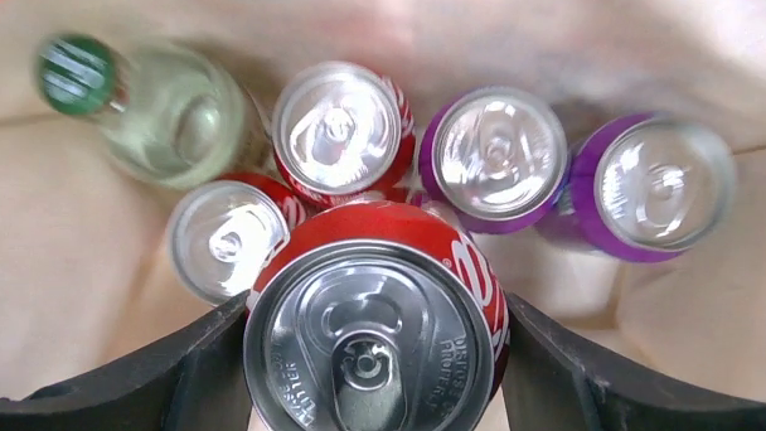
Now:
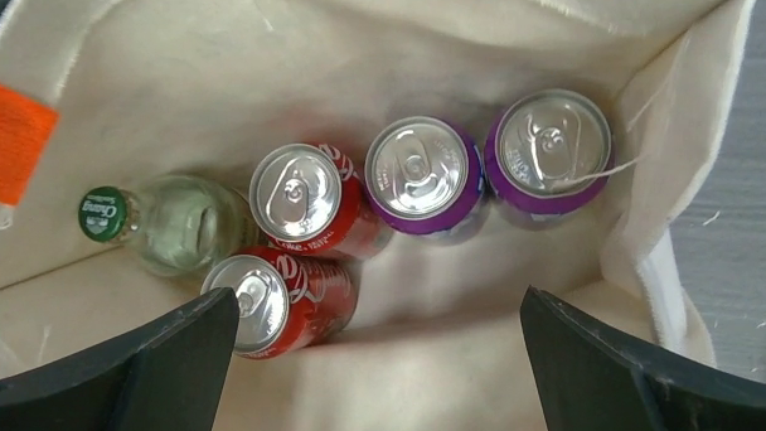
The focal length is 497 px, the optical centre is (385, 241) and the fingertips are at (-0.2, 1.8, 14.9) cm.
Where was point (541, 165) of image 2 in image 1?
[645, 208]
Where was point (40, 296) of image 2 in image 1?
out of view
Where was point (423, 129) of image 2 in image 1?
[523, 110]
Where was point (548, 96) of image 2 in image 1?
[687, 130]
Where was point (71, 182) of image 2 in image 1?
[37, 11]
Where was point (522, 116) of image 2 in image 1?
[640, 139]
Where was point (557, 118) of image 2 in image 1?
[680, 159]
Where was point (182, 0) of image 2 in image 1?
out of view
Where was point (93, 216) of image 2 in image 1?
[60, 73]
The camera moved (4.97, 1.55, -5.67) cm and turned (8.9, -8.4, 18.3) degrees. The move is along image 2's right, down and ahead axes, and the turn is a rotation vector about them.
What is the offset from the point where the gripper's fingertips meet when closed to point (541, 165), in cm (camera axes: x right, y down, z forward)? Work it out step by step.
Match in image 1: (645, 208)
Lens distortion: small
Without the rotation = (645, 208) rotated by (-8.9, 8.4, -18.3) degrees = (727, 186)
Parallax in x = 727 − 541 = 186 px
Pixels from centre = 727 − 385 = 342 px
Depth = (focal length × move right − pixels from centre × move ahead) / parallax = (497 × 4.97 − 342 × (-5.67)) / 186 = (2470.09 − (-1939.14)) / 186 = 4409.23 / 186 = 23.7 cm
Right of the camera = (x − centre x) × depth / focal length = (541 − 385) × 23.7 / 497 = 7.4 cm
Down from the camera = (y − centre y) × depth / focal length = (165 − 241) × 23.7 / 497 = -3.6 cm
From the fingertips = (right, down, depth) − fingertips = (7.4, -3.6, 23.7) − (-0.2, 1.8, 14.9) = (7.6, -5.4, 8.8) cm
Between the fingers? no
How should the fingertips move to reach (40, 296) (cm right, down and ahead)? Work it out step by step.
Match in image 1: out of view, so can't triangulate
Estimated depth ≈ 22.7 cm
Right of the camera ≈ -16.0 cm
Down from the camera ≈ 2.6 cm
From the fingertips = (right, down, depth) − fingertips = (-16.0, 2.6, 22.7) − (-0.2, 1.8, 14.9) = (-15.8, 0.8, 7.8) cm
Between the fingers? no
